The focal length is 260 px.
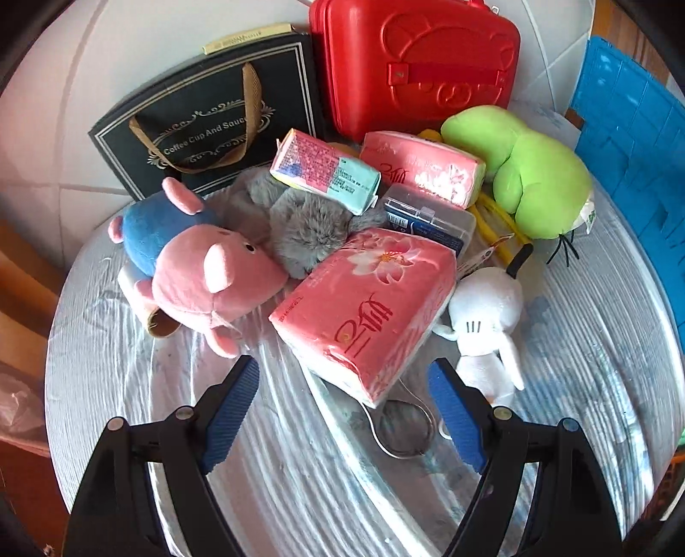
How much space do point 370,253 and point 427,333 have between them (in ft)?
0.236

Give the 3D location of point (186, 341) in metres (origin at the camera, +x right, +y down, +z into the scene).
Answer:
(-0.158, 0.052, 0.231)

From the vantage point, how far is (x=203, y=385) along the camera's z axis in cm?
20.3

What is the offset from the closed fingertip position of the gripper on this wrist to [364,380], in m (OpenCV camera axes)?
(0.013, 0.016, 0.010)

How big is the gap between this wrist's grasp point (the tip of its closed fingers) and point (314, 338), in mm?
31

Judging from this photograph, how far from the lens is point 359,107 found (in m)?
0.251

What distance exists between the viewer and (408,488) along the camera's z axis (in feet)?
0.535

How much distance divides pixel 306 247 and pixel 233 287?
6.6 centimetres

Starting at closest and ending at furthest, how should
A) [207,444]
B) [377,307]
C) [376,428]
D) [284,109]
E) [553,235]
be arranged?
[207,444]
[377,307]
[376,428]
[553,235]
[284,109]

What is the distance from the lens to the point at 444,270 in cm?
17.2

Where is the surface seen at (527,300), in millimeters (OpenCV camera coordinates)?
(195, 11, 225)

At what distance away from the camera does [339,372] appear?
153 mm

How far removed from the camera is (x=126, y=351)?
0.745 ft

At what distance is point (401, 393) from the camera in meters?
0.198

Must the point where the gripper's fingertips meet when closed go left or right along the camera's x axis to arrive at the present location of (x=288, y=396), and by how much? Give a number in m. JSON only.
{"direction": "left", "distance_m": 0.044}

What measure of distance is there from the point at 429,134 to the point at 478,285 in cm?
20.9

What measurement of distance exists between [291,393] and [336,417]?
0.043 m

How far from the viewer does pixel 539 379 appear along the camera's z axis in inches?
7.46

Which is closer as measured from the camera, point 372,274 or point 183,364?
point 372,274

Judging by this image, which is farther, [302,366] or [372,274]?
[302,366]

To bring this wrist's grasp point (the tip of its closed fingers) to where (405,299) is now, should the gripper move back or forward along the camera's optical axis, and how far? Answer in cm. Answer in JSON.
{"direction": "forward", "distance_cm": 3.0}

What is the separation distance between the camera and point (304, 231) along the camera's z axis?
0.206 metres

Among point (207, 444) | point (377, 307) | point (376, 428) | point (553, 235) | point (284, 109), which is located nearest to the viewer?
point (207, 444)

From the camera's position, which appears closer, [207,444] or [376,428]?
[207,444]

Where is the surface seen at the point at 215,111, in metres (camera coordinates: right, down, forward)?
(-0.144, -0.204, 0.223)

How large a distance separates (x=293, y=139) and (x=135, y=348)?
0.902ft

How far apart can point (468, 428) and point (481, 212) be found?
0.271 metres
